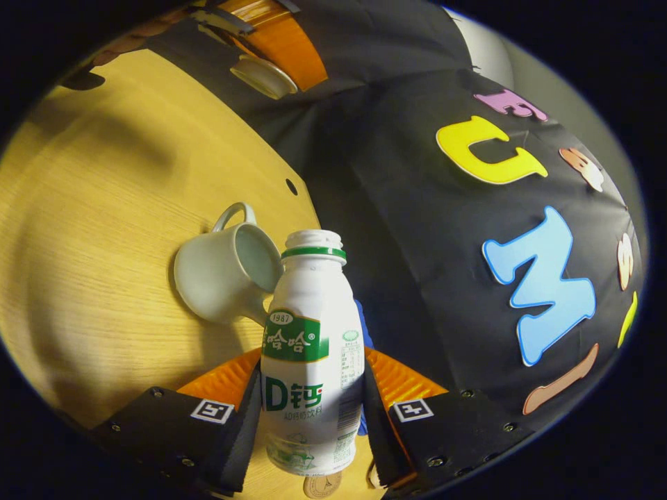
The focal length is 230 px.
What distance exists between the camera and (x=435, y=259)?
0.462 metres

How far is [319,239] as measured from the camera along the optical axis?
0.119 meters

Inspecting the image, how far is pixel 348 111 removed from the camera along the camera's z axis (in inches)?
22.53

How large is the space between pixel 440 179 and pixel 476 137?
0.783ft

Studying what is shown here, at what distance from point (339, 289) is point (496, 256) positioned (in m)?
0.457

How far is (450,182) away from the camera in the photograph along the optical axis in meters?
0.487

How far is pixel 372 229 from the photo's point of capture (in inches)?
21.95

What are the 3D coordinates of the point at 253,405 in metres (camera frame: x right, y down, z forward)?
(-0.035, 0.083, 0.074)

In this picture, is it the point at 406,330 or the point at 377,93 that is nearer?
the point at 406,330

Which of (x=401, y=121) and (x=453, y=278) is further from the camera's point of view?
(x=401, y=121)

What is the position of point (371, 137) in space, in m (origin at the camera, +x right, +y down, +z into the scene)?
(0.121, -0.378, 0.574)

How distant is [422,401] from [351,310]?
65 mm

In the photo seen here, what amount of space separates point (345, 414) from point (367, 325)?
1.406 feet

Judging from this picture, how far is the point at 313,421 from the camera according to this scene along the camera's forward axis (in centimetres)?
7.8

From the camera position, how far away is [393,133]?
1.839 ft

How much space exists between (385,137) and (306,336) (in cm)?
66.0

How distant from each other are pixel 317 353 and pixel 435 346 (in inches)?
16.95

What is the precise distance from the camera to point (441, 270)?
17.64 inches

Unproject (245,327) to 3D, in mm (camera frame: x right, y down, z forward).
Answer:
(-97, 99, 219)

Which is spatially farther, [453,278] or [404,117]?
[404,117]

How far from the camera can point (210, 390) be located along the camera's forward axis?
0.231 feet

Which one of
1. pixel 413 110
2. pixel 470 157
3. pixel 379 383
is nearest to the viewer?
pixel 379 383

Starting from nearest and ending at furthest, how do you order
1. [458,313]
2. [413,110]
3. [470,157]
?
1. [458,313]
2. [470,157]
3. [413,110]
